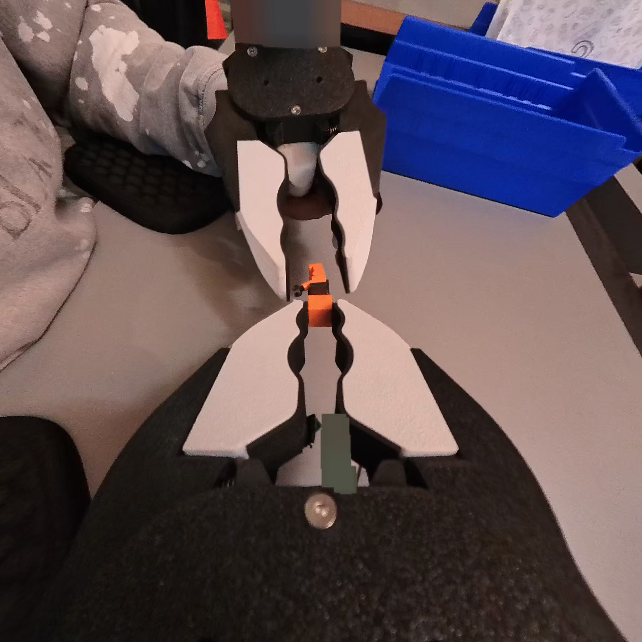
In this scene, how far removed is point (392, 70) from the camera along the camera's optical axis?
1.359ft

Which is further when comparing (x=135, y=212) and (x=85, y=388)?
(x=135, y=212)

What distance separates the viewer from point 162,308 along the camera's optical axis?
0.725 ft

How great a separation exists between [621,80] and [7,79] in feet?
2.410

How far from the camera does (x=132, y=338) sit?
0.206 metres

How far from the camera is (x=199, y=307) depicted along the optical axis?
22.7cm

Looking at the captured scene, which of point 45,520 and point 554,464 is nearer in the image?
point 45,520

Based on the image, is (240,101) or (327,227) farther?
(327,227)

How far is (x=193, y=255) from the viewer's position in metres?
0.251

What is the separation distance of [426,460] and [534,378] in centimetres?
24.2

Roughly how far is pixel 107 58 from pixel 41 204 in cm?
16.2

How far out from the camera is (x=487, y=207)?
35.5cm

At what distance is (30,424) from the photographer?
159 millimetres

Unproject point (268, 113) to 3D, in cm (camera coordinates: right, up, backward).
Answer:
(-2.9, 11.5, -15.0)

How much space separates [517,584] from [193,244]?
0.287 m

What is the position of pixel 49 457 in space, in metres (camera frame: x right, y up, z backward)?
(-0.153, -0.077, -0.152)

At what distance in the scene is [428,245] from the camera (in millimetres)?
303
